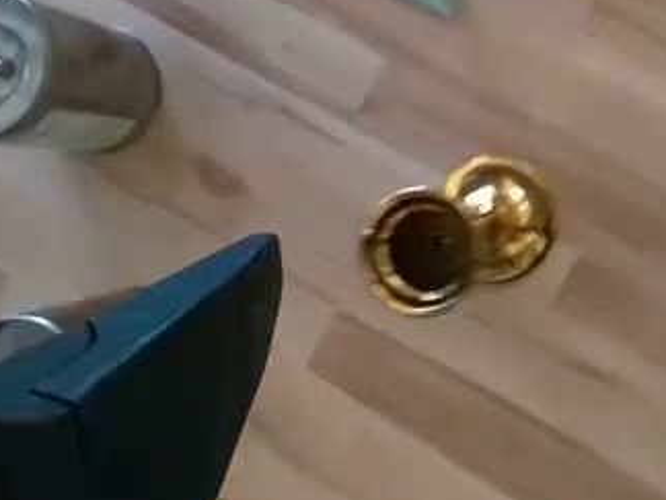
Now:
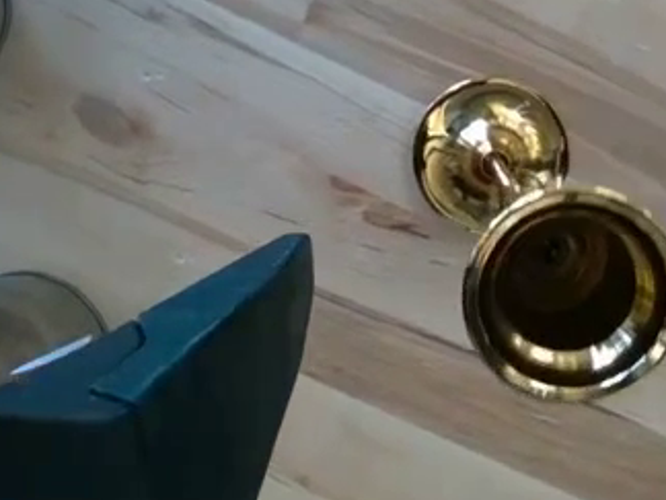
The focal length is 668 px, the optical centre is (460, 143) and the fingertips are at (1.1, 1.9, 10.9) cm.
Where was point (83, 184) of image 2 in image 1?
[193, 224]
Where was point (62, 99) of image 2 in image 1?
[187, 161]
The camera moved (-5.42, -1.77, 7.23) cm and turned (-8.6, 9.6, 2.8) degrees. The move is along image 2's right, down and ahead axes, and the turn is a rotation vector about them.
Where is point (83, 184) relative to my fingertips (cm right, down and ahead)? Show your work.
Same point in image 1: (193, 224)
Lens distortion: small
Corrected for the turn = (193, 224) rotated by (8.6, -9.6, -2.8) degrees = (58, 143)
Disparity in y = 143 - 184 = -41 px
Pixels from centre = 143 - 143 = 0 px
Depth = (focal length * move down - pixels from centre * move ahead) / disparity = (668 * (-1.77) - 0 * 7.23) / (-41) = (-1182.36 - 0) / (-41) = -1182.36 / (-41) = 28.8 cm
Right of the camera = (x - centre x) * depth / focal length = (83 - 460) * 28.8 / 668 = -16.3 cm
Down from the camera = (y - centre y) * depth / focal length = (184 - 143) * 28.8 / 668 = 1.8 cm
Offset = (right, down, depth) - fingertips = (-16.3, 1.8, 28.8) - (1.1, 1.9, 10.9) = (-17.4, -0.1, 17.9) cm
Between the fingers? no
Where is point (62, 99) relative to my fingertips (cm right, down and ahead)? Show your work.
Same point in image 1: (187, 161)
Lens distortion: small
Corrected for the turn = (187, 161) rotated by (8.6, -9.6, -2.8) degrees = (42, 75)
Disparity in y = 75 - 99 = -24 px
Pixels from centre = 75 - 143 = -68 px
Depth = (focal length * move down - pixels from centre * move ahead) / disparity = (668 * (-1.77) - (-68) * 7.23) / (-24) = (-1182.36 - (-491.64)) / (-24) = -690.72 / (-24) = 28.8 cm
Right of the camera ~ -17.4 cm
Down from the camera ~ -1.9 cm
Offset = (right, down, depth) - fingertips = (-17.4, -1.9, 28.8) - (1.1, 1.9, 10.9) = (-18.5, -3.8, 17.9) cm
Between the fingers? no
